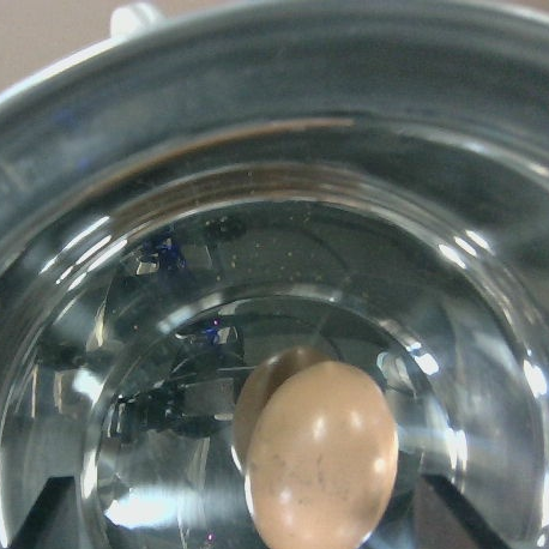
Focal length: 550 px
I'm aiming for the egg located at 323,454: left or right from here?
right

